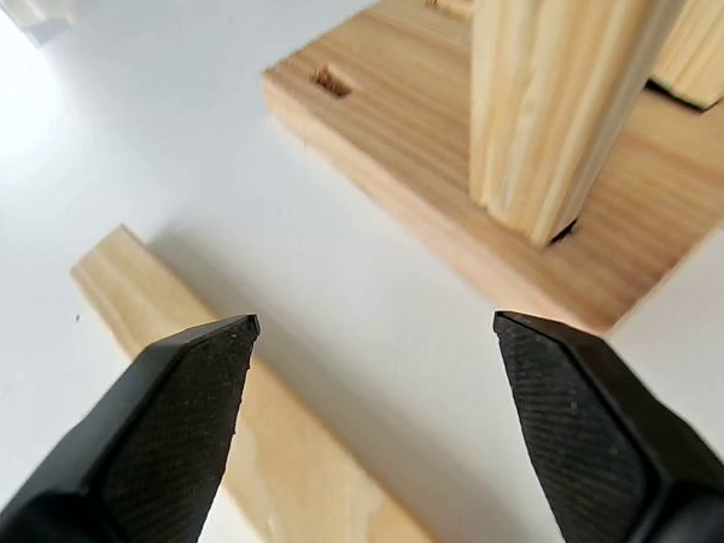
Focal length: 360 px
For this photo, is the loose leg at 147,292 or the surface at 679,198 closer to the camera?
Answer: The surface at 679,198
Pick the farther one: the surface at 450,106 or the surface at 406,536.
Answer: The surface at 450,106
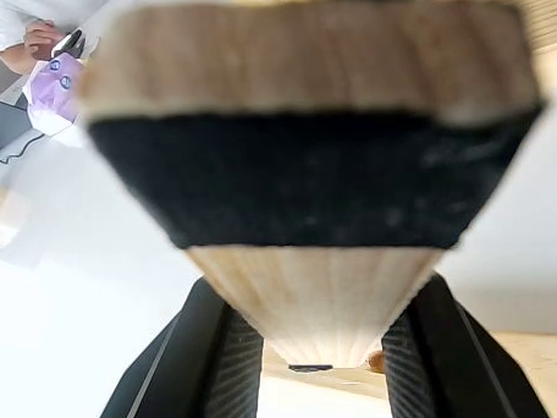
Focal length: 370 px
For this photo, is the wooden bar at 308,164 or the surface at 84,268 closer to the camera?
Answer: The wooden bar at 308,164
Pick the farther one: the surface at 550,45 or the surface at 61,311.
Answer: The surface at 61,311
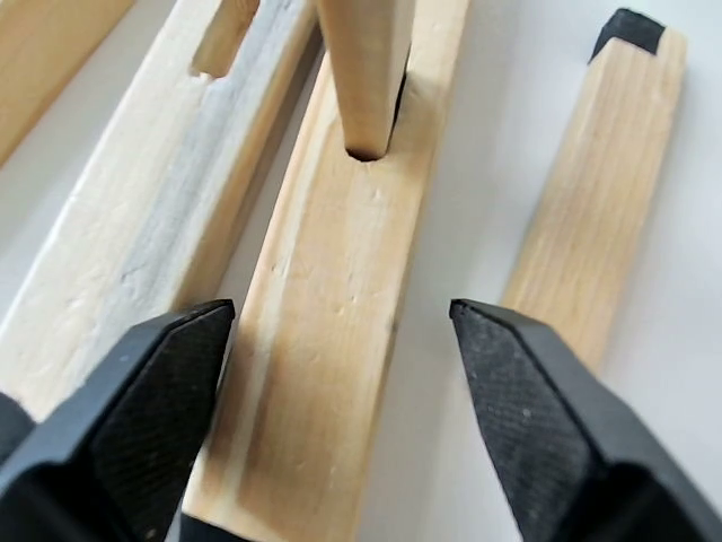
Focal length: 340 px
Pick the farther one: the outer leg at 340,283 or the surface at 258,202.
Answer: The surface at 258,202
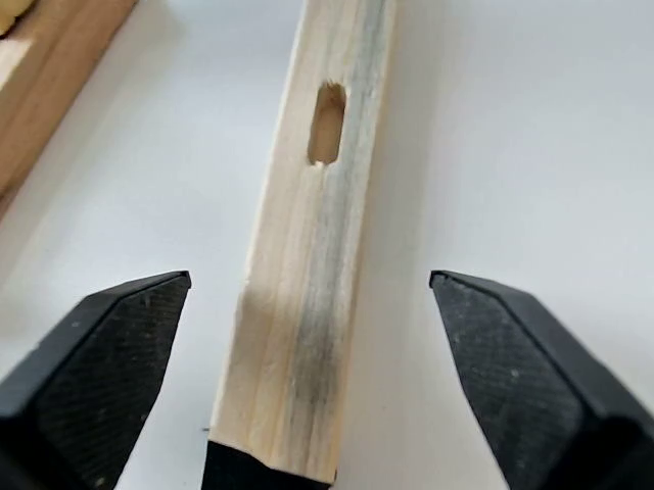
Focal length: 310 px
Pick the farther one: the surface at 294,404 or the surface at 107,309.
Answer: The surface at 294,404
